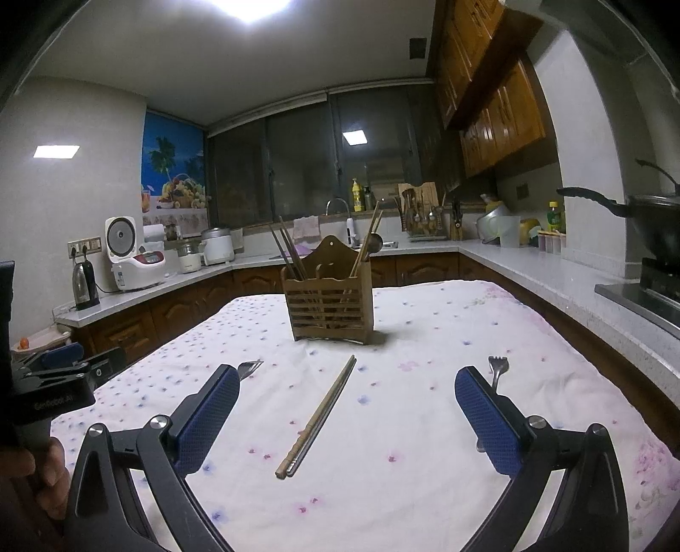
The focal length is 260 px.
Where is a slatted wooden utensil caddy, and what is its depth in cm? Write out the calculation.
Location: (329, 305)
Opposite edges: (324, 238), (329, 338)
Size in the image = √((329 − 324)² + (338 − 238)²) = 100 px
True size ≈ 18.8 cm
Distance = focal length × true size / size in the image = 260 × 18.8 / 100 = 48.9 cm
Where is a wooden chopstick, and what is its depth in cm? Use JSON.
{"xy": [287, 468], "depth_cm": 19.3}
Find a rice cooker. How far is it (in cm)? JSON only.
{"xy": [216, 240], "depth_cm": 180.7}
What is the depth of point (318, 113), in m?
1.988
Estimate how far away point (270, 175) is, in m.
2.193
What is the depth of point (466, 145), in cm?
161.7
